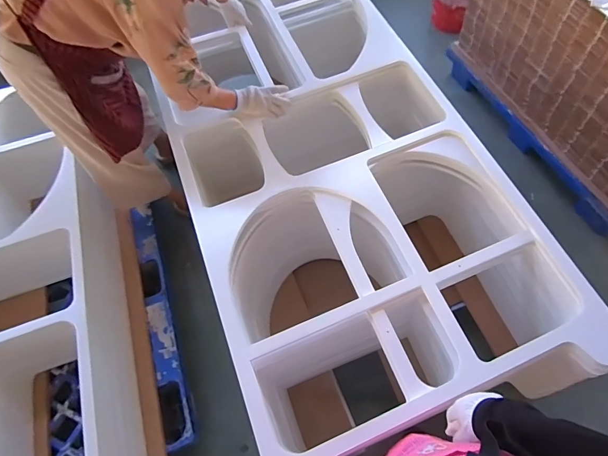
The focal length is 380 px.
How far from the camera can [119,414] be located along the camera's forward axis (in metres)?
1.12

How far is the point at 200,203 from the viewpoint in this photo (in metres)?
1.07

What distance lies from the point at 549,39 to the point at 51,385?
6.969ft

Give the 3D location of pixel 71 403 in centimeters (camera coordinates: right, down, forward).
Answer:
(-71.8, 55.4, 128.7)

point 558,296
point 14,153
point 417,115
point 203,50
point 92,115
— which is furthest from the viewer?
point 14,153

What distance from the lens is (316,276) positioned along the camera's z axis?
133.3 centimetres

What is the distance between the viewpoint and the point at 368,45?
129.9 cm

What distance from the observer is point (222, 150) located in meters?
1.43

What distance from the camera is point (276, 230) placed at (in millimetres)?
1203

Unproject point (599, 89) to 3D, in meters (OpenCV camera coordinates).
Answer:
(1.070, -0.500, 1.288)

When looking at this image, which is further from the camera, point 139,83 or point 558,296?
point 139,83

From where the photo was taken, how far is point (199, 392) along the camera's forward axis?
1435 millimetres

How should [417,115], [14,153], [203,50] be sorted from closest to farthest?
1. [417,115]
2. [203,50]
3. [14,153]

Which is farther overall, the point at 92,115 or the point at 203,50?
the point at 203,50

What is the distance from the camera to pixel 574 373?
841mm

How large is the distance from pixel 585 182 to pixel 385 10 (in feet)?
4.40

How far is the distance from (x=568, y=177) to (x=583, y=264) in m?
0.38

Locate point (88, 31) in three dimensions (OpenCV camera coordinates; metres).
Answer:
(-0.473, -0.438, 0.952)

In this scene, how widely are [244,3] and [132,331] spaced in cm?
129.3

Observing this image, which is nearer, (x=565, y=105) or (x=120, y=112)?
(x=120, y=112)

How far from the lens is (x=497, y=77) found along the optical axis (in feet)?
5.65

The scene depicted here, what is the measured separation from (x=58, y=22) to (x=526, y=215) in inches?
45.44

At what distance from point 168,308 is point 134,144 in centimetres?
55.6
